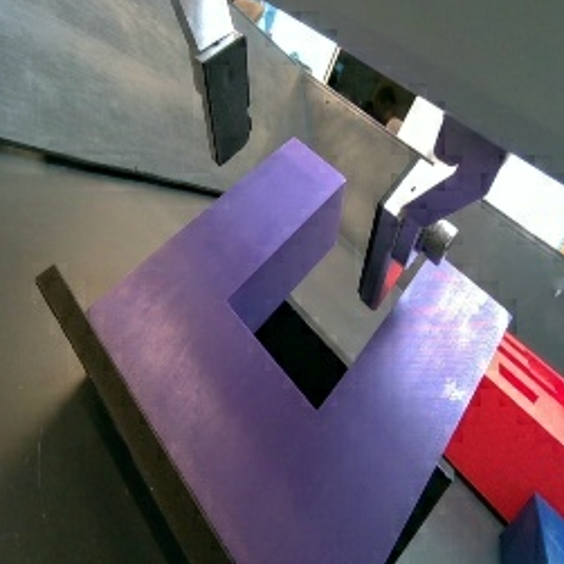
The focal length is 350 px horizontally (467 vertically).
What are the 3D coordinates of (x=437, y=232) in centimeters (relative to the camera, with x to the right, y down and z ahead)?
(4.9, -1.2, 11.2)

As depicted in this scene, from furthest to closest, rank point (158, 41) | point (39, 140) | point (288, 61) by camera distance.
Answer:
1. point (288, 61)
2. point (158, 41)
3. point (39, 140)

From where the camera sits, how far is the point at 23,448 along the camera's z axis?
0.105 m

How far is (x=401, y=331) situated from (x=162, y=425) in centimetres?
7.5

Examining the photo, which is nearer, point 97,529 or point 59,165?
point 97,529

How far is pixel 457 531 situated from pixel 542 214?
524 mm

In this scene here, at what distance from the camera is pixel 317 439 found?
9.5 centimetres

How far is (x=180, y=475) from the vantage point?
8.1cm

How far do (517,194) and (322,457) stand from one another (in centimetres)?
64.0

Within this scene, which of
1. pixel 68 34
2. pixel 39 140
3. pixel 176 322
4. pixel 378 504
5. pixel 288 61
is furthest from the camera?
pixel 288 61

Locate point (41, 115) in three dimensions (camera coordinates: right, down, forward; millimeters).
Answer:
(-161, -84, 230)

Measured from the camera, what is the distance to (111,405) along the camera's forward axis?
8.8cm

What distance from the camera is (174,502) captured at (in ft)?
0.255

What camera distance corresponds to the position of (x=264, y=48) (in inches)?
20.04

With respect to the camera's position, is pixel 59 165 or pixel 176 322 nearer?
pixel 176 322

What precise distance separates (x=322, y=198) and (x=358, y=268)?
37.5 centimetres

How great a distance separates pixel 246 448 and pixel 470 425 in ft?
0.635

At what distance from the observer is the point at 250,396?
0.100 m

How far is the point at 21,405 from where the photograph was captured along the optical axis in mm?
114

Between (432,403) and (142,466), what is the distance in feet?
0.259

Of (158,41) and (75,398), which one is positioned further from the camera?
(158,41)

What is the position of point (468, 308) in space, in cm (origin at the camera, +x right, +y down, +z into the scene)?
(6.4, 0.7, 12.0)

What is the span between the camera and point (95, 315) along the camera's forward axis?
111mm
